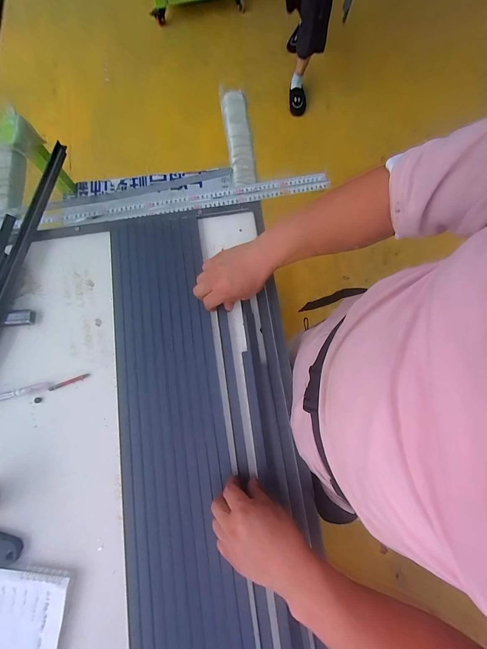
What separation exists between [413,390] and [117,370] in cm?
44.4

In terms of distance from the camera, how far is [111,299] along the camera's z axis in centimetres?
50.8

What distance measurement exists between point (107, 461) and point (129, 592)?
0.182 metres

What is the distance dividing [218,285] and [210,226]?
6.98 inches

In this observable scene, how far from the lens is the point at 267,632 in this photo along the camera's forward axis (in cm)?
39.2

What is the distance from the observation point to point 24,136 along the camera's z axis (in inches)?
26.57

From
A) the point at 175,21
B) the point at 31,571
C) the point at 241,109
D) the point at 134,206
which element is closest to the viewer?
the point at 31,571

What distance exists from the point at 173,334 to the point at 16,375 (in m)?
0.274

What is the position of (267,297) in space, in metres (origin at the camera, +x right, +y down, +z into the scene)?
(0.042, -0.048, 0.487)

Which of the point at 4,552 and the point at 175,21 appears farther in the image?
the point at 175,21

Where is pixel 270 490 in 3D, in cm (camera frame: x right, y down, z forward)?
(4.0, 24.9, 41.3)

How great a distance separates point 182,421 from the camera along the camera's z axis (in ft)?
1.517

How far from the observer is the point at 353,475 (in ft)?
0.941

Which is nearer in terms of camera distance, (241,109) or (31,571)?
(31,571)

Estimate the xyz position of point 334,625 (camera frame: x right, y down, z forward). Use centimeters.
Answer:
(9.2, 30.2, 27.7)

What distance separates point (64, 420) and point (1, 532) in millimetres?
175

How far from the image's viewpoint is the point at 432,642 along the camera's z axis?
0.862 feet

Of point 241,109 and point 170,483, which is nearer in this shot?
point 170,483

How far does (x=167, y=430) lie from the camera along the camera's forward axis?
17.95 inches

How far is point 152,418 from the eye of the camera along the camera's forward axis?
0.462 m

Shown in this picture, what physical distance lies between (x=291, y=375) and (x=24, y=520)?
474 millimetres

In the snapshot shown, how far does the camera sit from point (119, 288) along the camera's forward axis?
50.8 cm

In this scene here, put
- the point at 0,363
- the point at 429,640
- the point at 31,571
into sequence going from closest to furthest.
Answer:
the point at 429,640, the point at 31,571, the point at 0,363
